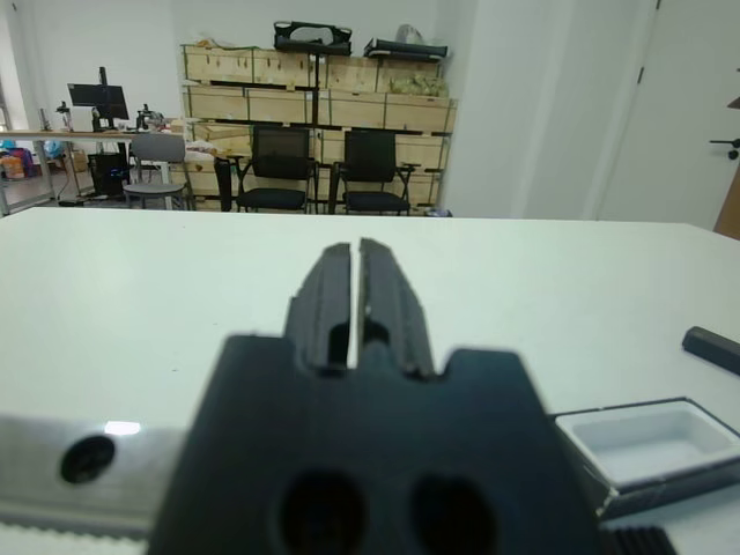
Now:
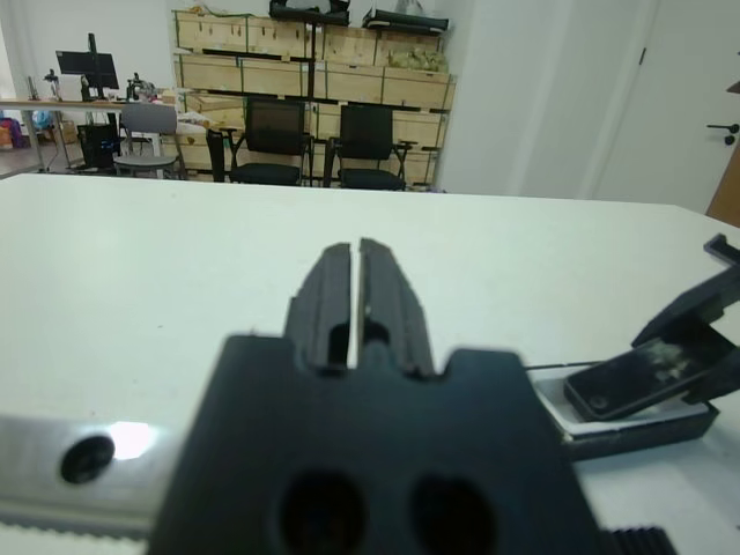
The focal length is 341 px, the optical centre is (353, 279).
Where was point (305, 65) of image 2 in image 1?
[309, 93]
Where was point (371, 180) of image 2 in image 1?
[376, 202]
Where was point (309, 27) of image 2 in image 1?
[312, 57]
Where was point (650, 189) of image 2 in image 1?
[655, 204]
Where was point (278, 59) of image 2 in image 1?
[283, 89]
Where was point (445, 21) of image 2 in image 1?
[444, 48]
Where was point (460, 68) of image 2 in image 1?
[460, 93]
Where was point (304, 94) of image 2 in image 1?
[309, 121]
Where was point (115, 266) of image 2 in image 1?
[126, 303]
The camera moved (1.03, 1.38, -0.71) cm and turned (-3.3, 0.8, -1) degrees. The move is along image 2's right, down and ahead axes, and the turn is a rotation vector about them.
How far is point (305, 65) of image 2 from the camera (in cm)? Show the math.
Same point in image 1: (309, 93)
Lens distortion: small
Without the rotation = (309, 93) rotated by (3.3, -0.8, 1) degrees = (306, 65)
Disparity in x = 306 − 305 = 1 px, too small to triangulate
Depth ≈ 254.2 cm
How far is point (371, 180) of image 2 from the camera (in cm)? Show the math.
Same point in image 1: (376, 202)
Lens distortion: small
Without the rotation = (376, 202) rotated by (3.3, -0.8, 1) degrees = (373, 182)
Disparity in x = 373 − 371 = 2 px, too small to triangulate
Depth ≈ 238.0 cm
